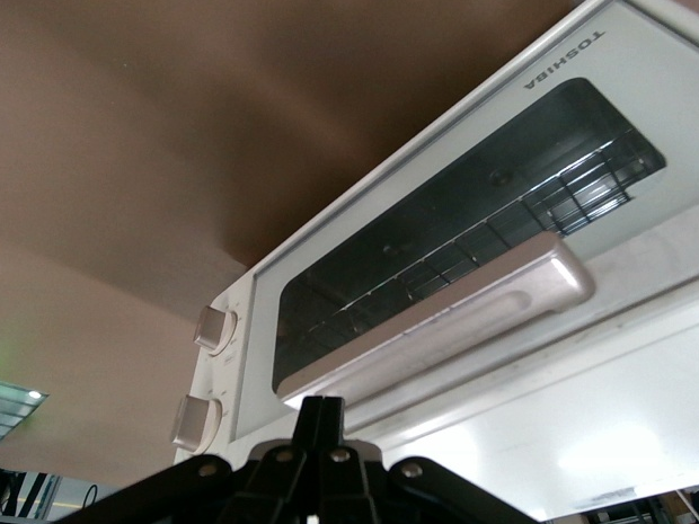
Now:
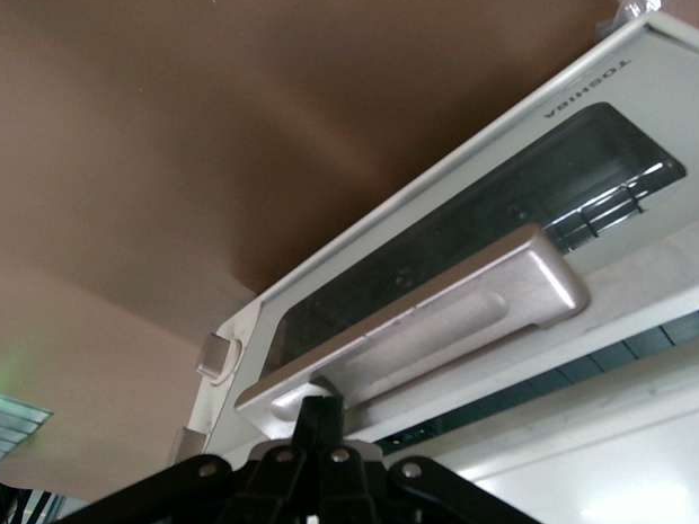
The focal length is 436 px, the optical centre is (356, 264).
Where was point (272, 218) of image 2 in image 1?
[260, 192]
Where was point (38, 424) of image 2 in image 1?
[34, 406]
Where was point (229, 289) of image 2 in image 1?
[220, 263]
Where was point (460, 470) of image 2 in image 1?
[452, 412]
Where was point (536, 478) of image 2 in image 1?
[519, 416]
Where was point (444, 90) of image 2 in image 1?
[425, 61]
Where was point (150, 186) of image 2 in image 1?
[137, 164]
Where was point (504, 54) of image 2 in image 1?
[482, 24]
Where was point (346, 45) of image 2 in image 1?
[329, 17]
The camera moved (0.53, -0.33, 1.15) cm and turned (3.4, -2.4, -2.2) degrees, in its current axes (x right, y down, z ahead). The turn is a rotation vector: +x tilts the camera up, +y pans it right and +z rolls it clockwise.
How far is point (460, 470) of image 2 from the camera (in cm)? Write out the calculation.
Match in image 1: (452, 412)
Lens distortion: small
Corrected for the turn = (452, 412) rotated by (-3.4, 2.4, 2.2) degrees = (467, 447)
Shift in y = 447 - 470 = -23 px
Pixels from centre = 447 - 264 = 183 px
Depth = (focal length * move down - pixels from centre * move ahead) / shift = (436 * (-0.33) - 183 * 1.15) / (-23) = (-143.88 - 210.45) / (-23) = -354.33 / (-23) = 15.4 cm
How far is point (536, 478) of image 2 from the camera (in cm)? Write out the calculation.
Match in image 1: (519, 416)
Lens distortion: small
Corrected for the turn = (519, 416) rotated by (-3.4, 2.4, 2.2) degrees = (538, 455)
Shift in y = 455 - 478 = -23 px
Pixels from centre = 455 - 264 = 191 px
Depth = (focal length * move down - pixels from centre * move ahead) / shift = (436 * (-0.33) - 191 * 1.15) / (-23) = (-143.88 - 219.65) / (-23) = -363.53 / (-23) = 15.8 cm
